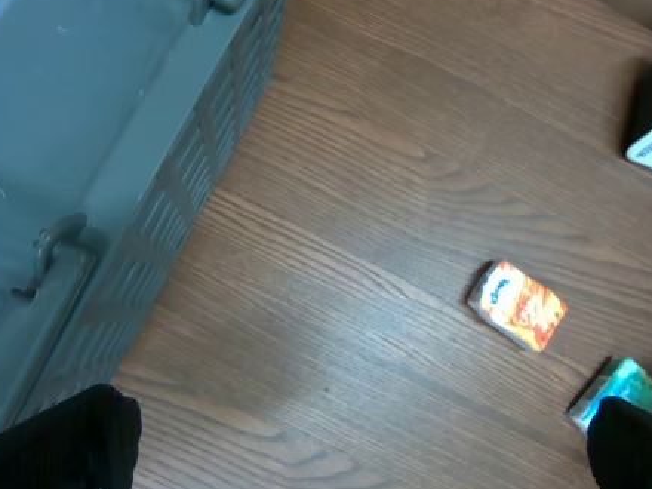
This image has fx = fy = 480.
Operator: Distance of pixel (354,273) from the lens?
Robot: Around 0.430 metres.
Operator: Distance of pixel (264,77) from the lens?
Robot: Around 0.386 metres.
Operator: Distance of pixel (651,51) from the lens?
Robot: Around 0.498 metres.
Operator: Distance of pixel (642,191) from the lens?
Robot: Around 0.471 metres.
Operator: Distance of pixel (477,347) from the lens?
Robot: Around 0.430 metres.
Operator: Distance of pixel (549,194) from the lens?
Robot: Around 0.460 metres.
